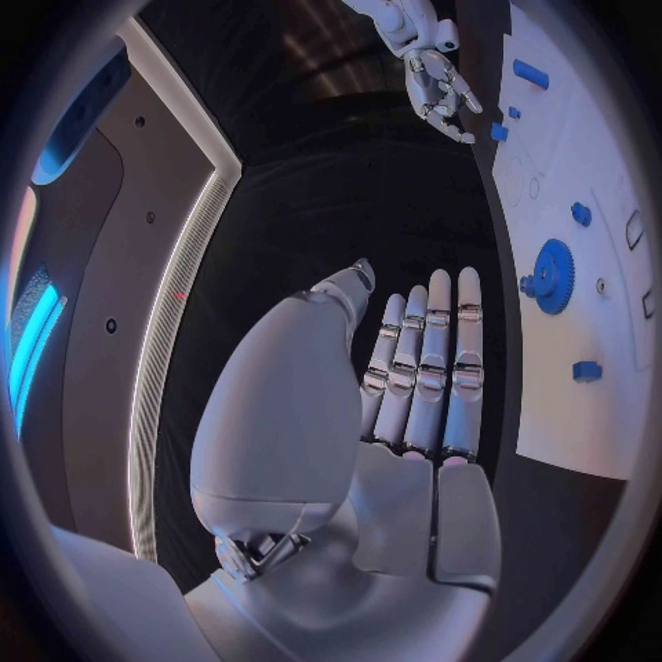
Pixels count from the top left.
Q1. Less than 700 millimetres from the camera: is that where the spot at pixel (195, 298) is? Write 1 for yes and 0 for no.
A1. 0

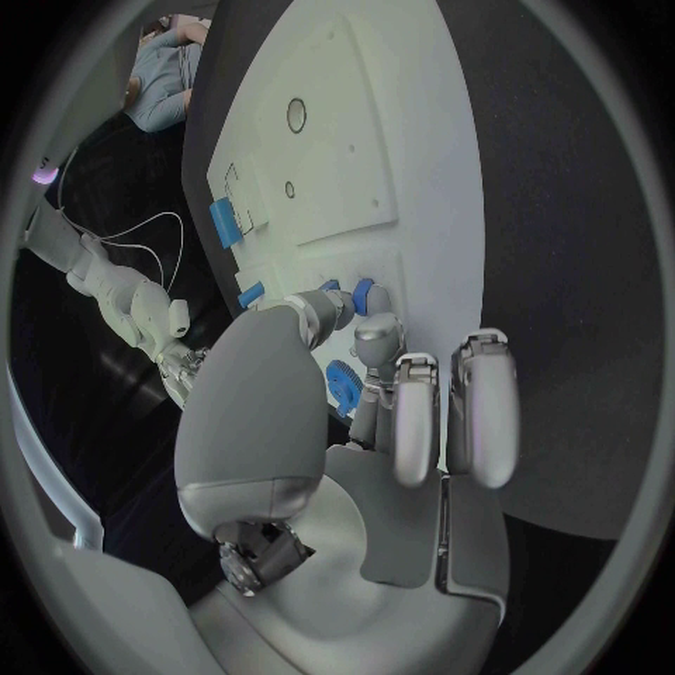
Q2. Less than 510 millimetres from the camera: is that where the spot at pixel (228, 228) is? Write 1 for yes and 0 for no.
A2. 1

